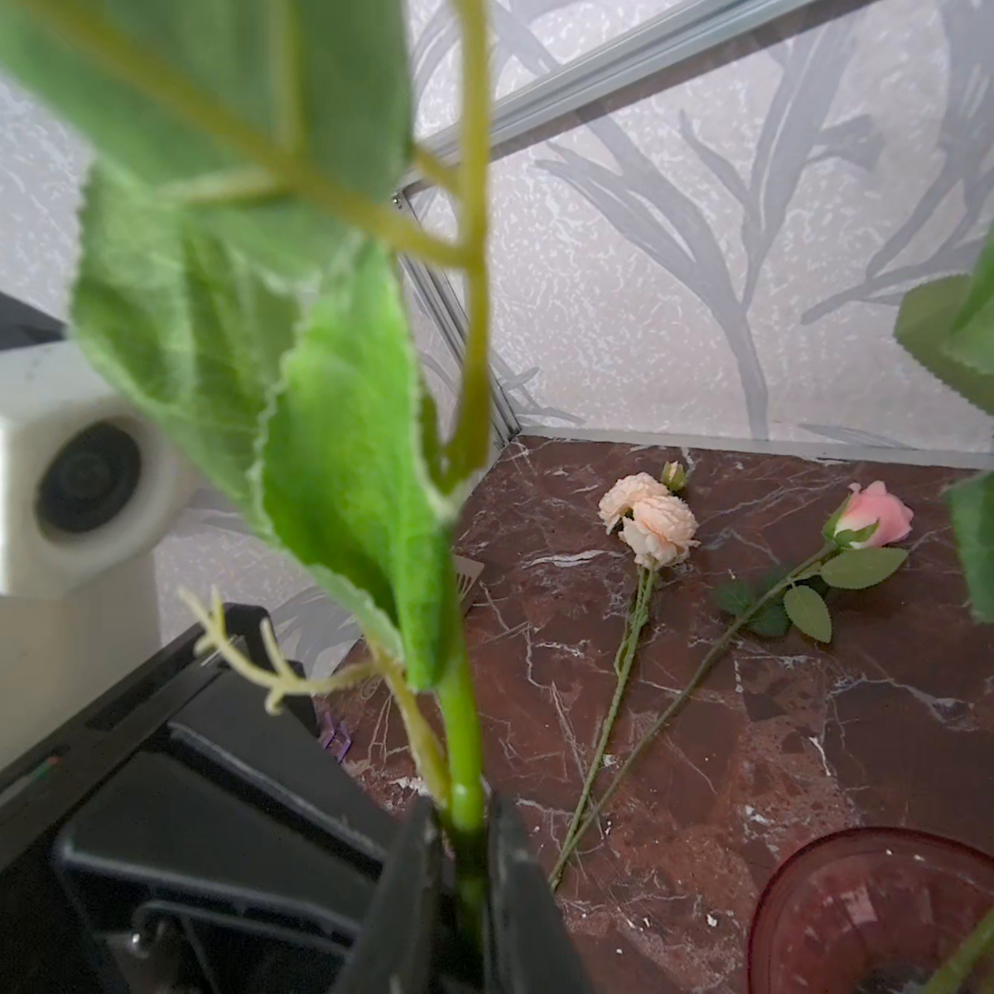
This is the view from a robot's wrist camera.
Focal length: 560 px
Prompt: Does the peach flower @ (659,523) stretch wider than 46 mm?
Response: yes

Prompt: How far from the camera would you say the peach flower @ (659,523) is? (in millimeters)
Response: 554

